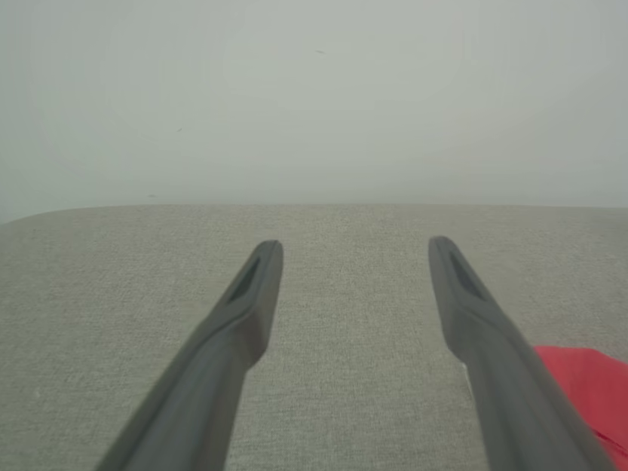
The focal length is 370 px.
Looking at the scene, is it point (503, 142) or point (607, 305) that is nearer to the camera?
point (607, 305)

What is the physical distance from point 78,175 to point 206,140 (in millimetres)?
220

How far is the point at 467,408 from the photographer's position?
21.9cm

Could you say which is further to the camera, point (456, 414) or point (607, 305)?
point (607, 305)

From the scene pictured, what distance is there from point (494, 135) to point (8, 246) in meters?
0.647

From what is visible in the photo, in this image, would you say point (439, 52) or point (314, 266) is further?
point (439, 52)

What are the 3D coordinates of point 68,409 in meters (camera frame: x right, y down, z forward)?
(-0.142, 0.102, 0.239)

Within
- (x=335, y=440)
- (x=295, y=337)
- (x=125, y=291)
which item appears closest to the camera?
(x=335, y=440)

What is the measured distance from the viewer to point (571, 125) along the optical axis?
560 millimetres

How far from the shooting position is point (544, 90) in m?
0.532

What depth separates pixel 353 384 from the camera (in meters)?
0.240

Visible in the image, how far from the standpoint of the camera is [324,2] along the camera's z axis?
491 mm

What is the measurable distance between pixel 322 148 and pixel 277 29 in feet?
0.586

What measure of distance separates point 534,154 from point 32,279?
68.7cm

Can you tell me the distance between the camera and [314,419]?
8.76 inches

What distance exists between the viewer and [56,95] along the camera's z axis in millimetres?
578

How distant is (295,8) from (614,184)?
0.635 metres

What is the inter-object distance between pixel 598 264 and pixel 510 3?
0.386m

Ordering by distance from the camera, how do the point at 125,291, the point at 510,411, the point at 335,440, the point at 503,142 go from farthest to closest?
the point at 503,142 → the point at 125,291 → the point at 335,440 → the point at 510,411

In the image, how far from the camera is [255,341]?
0.086 metres

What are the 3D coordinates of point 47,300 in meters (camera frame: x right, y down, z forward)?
(-0.210, 0.051, 0.326)

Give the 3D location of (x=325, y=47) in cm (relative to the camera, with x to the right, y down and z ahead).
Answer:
(1.6, -26.7, 52.1)

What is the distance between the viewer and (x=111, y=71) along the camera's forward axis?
0.557 meters
